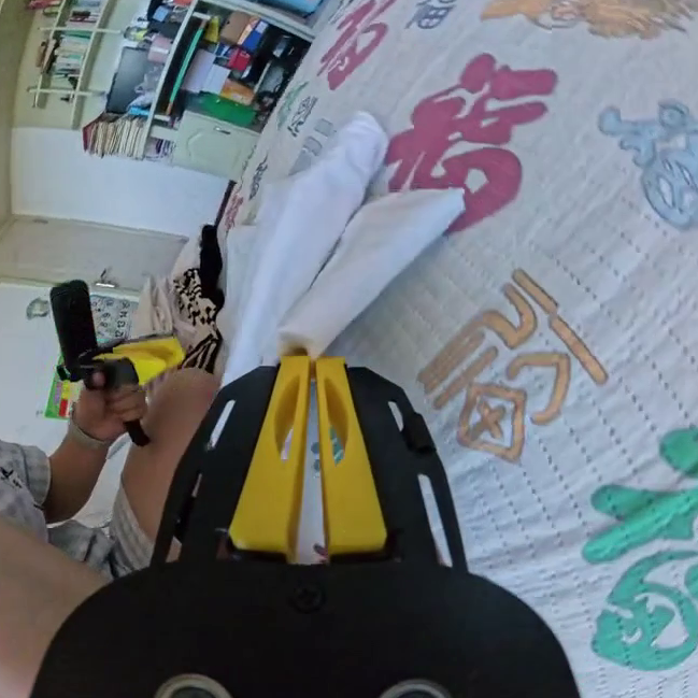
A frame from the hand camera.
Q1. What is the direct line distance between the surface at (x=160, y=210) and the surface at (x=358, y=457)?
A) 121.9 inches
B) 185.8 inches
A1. A

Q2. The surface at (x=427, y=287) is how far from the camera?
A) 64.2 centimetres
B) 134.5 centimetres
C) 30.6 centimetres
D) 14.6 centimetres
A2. D

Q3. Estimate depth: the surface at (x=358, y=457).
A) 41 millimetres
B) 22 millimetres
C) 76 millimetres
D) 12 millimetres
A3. C

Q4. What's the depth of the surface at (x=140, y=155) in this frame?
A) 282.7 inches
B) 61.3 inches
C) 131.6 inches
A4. B

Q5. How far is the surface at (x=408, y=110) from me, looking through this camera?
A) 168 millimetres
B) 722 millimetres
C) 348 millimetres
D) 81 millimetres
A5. A

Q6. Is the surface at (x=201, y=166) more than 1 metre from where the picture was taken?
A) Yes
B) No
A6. A

